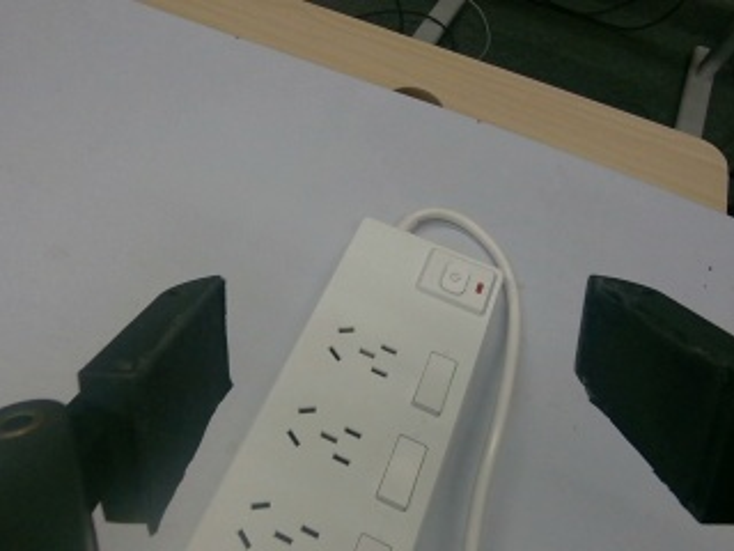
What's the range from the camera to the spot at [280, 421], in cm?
Approx. 22.5cm

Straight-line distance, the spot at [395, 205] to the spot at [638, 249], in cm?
Approx. 15.9cm

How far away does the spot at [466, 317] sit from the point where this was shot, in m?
Approx. 0.259m

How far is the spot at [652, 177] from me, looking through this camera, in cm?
Approx. 38.4cm

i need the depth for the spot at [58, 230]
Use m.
Approx. 0.290m

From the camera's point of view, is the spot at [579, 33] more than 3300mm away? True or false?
False

